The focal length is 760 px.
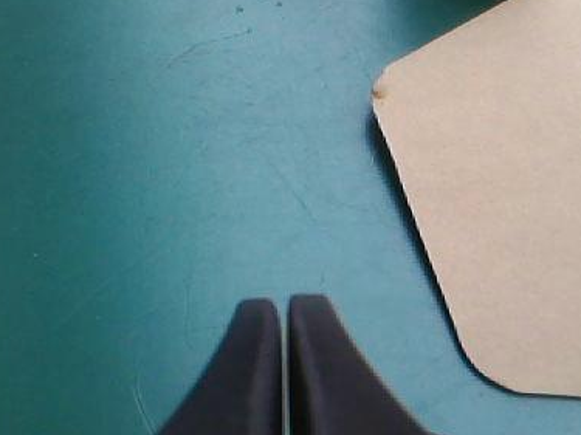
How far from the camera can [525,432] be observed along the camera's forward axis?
0.238 m

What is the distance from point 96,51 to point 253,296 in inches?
4.94

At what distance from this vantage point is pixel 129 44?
0.310 meters

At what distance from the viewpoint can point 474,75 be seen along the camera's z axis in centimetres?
30.8

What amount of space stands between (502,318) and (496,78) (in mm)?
104

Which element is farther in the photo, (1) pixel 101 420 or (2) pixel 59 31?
(2) pixel 59 31

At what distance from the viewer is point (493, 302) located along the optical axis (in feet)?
0.847

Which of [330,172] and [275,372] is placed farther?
[330,172]

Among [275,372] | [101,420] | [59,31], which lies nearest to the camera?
[275,372]

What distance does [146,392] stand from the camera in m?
0.239

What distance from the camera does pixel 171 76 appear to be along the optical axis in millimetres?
302

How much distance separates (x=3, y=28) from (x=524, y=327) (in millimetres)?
232

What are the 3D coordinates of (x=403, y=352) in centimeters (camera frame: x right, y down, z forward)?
(3.6, 4.2, 24.9)

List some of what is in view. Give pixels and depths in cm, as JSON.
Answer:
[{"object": "teal-green cover", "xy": [19, 129], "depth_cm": 28.6}]

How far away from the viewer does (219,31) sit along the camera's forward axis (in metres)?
0.315

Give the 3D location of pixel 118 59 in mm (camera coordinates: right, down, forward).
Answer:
(-70, -64, 305)

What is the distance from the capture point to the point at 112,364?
24.3 cm

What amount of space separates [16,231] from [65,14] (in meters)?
0.104
